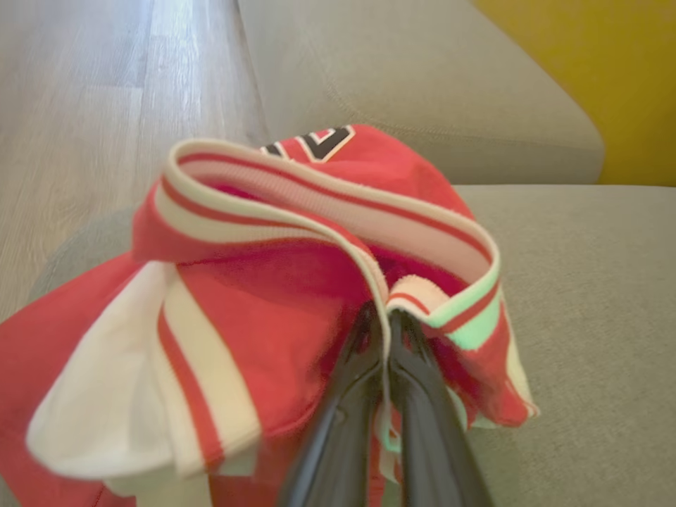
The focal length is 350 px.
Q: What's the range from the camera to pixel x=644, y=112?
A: The depth is 55.7 cm.
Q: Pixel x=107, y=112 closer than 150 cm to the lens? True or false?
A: true
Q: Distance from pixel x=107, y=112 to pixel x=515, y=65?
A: Roughly 95.7 cm in a straight line.
